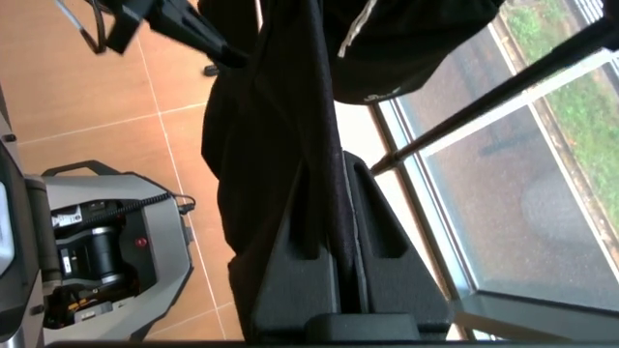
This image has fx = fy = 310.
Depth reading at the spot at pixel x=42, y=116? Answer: Roughly 1124 mm
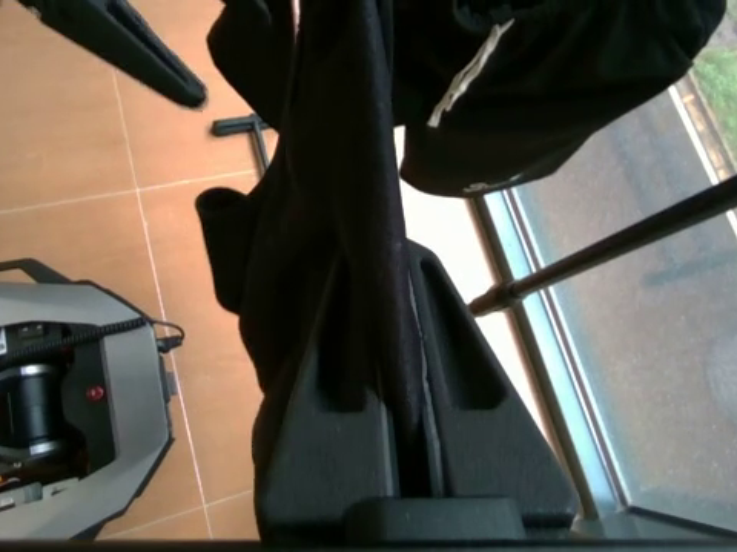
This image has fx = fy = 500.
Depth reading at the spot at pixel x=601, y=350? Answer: Roughly 1393 mm
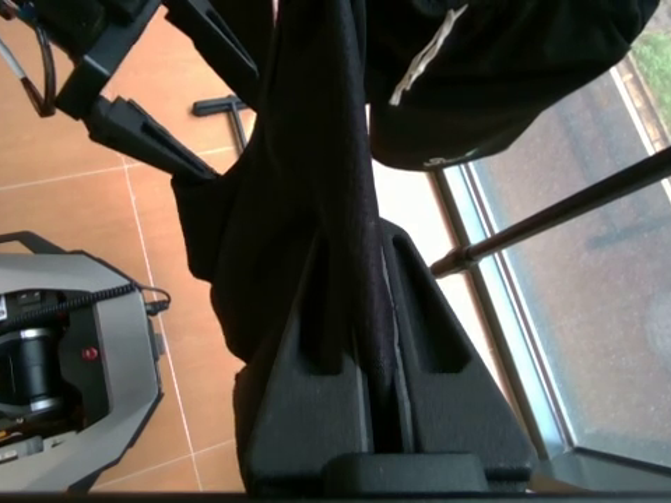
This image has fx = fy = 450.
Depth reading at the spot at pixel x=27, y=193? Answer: Roughly 1123 mm
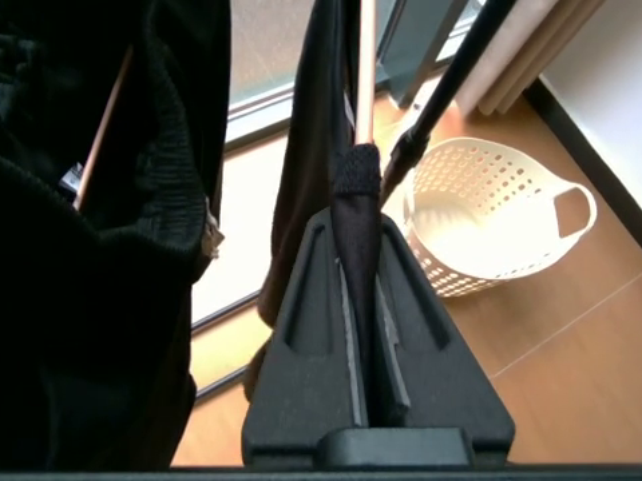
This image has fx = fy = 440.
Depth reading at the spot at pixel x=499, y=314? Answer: Roughly 1274 mm
